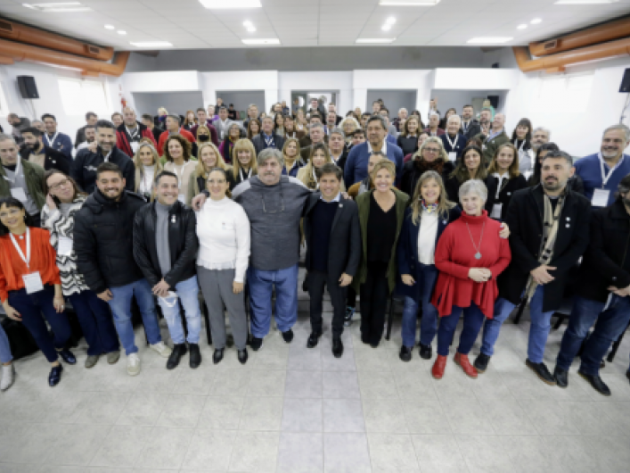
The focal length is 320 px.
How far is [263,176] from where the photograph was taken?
2.47 metres

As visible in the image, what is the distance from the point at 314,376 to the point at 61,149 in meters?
5.57

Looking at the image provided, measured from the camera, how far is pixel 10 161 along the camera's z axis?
10.1ft

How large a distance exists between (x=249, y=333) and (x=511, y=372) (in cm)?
234

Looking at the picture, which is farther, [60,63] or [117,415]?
[60,63]

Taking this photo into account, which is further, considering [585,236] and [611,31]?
[611,31]

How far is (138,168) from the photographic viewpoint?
3.46 metres

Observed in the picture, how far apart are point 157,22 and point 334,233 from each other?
712 cm

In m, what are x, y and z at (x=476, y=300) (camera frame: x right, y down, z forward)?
(1.20, 0.48, 2.39)

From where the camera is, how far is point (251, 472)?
75.8 inches

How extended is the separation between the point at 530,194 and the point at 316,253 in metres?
1.66

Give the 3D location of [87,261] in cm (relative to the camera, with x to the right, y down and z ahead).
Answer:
(-167, 18, 230)

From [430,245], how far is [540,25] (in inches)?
325

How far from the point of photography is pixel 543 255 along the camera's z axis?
2.37 metres

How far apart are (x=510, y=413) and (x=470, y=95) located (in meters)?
14.0

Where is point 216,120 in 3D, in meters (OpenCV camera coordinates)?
(-2.31, -2.73, 7.41)

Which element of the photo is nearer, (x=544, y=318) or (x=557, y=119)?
(x=544, y=318)

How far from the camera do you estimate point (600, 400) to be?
244 centimetres

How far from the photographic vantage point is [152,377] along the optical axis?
264 cm

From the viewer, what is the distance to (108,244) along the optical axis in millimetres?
2338

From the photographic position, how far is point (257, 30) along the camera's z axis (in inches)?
299

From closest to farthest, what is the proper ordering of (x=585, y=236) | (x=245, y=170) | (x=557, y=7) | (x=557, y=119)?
(x=585, y=236)
(x=245, y=170)
(x=557, y=7)
(x=557, y=119)

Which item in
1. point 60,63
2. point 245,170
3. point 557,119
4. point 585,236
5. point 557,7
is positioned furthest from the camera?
point 557,119
